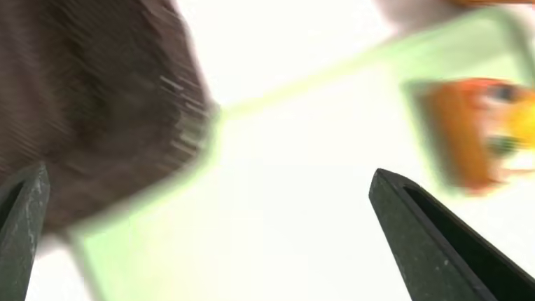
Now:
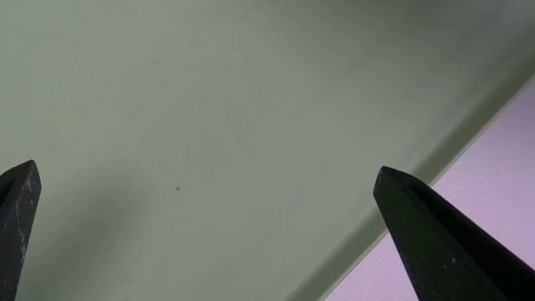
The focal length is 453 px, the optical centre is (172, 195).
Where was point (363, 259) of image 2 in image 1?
out of view
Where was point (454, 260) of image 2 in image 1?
on the gripper
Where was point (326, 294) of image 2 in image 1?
out of view
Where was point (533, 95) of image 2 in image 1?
out of view
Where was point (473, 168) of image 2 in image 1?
out of view
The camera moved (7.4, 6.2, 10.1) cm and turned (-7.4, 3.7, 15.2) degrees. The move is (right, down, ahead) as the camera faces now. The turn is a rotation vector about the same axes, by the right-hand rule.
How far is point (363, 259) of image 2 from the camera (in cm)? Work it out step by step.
Match in image 1: out of view, so can't triangulate
Estimated depth ≈ 24.2 cm
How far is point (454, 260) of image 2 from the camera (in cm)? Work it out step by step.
Match in image 1: it moves with the camera, so can't triangulate
Estimated depth ≈ 8.7 cm
